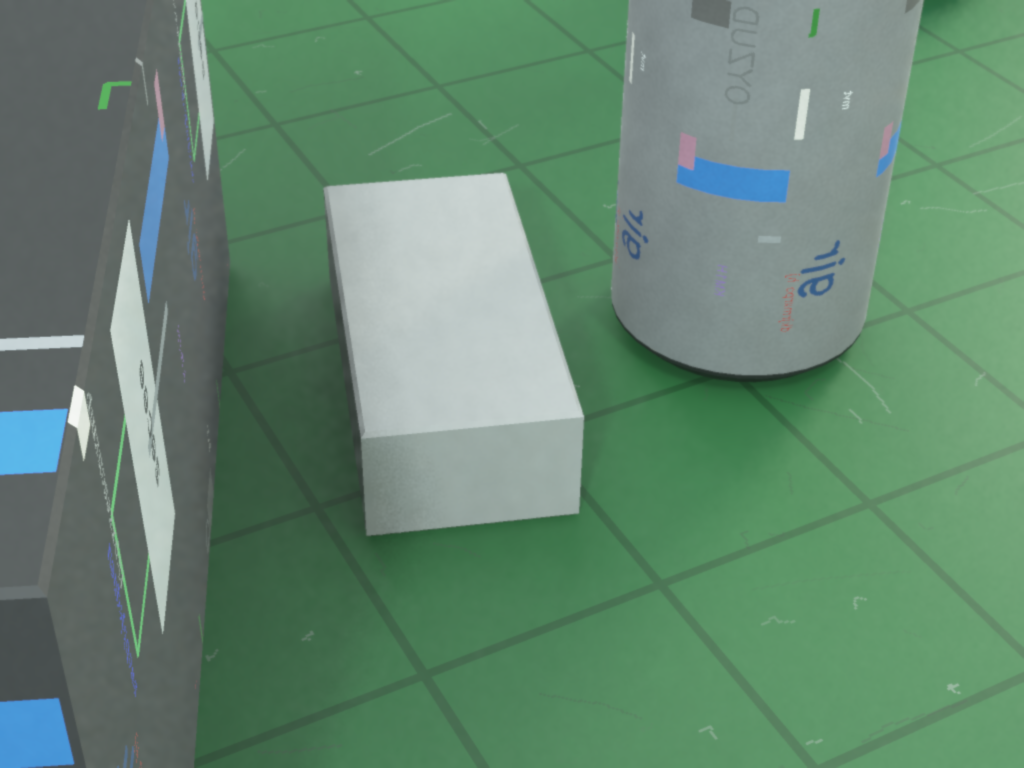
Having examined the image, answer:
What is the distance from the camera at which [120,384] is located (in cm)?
19.6

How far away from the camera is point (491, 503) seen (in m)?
0.290

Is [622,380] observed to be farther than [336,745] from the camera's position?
Yes

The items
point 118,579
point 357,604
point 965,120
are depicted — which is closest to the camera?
point 118,579

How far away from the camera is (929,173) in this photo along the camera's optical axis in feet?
1.288

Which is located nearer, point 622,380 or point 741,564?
point 741,564

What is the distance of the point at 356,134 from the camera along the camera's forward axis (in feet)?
1.324

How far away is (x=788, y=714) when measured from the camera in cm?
25.9

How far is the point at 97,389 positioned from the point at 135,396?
28mm

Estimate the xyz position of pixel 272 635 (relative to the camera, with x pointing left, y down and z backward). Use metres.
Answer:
(0.040, 0.042, -0.271)

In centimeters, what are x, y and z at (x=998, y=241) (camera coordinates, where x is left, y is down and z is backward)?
(-11.0, -3.2, -36.9)

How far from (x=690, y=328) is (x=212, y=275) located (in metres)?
0.093

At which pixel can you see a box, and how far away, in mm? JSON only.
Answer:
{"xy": [449, 357], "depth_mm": 292}

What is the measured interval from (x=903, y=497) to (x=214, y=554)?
4.95 inches

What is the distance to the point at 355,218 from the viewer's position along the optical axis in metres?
0.328

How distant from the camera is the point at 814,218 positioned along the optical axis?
0.300 meters

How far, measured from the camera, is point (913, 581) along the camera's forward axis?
0.930 feet

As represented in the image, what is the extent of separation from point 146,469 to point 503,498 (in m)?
0.089
